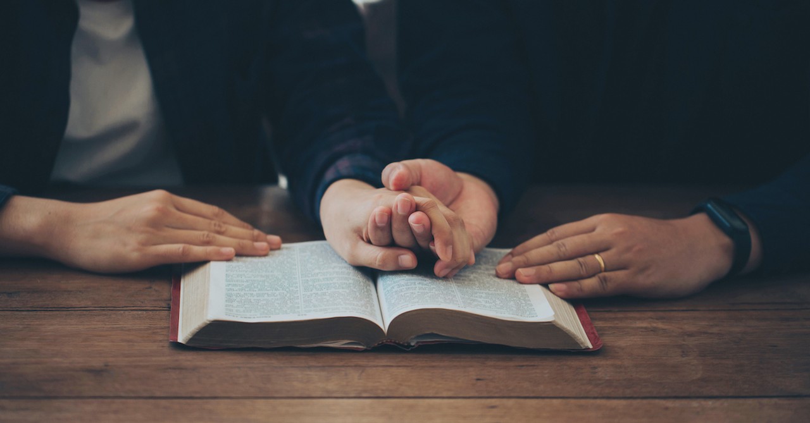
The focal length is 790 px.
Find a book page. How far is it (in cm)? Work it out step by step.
Location: (464, 292)
Opposite edges: (376, 289), (547, 300)
Size in pixels = sqrt((547 - 376)^2 + (300 - 289)^2) = 171 px
Real size ≈ 12.4 cm
Depth = focal length * real size / size in pixels = 790 * 12.4 / 171 = 57.3 cm
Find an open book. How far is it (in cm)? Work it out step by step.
Location: (365, 306)
Opposite edges: (174, 296), (589, 318)
Size in pixels = sqrt((589 - 174)^2 + (318 - 296)^2) = 416 px
Real size ≈ 29.1 cm
Depth = focal length * real size / size in pixels = 790 * 29.1 / 416 = 55.3 cm
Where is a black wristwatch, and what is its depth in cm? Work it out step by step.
Location: (729, 229)
Opposite edges: (711, 198), (748, 262)
Size in pixels = sqrt((748 - 711)^2 + (262 - 198)^2) = 74 px
Real size ≈ 6.0 cm
Depth = focal length * real size / size in pixels = 790 * 6.0 / 74 = 64.1 cm
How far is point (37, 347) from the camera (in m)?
0.54
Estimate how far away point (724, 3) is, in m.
0.79
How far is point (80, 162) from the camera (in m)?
0.81
